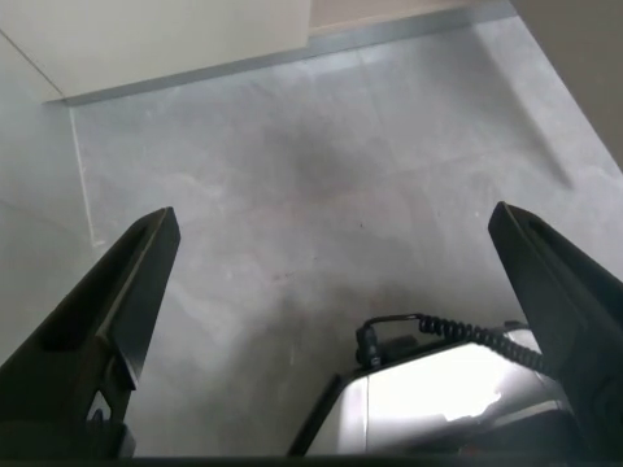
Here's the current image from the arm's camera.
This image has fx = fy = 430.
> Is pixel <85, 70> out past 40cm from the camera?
yep
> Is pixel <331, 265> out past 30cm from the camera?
yep
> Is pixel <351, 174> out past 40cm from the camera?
yep
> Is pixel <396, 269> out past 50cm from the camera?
yep
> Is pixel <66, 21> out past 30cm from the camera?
yep
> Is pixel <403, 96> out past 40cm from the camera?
yep
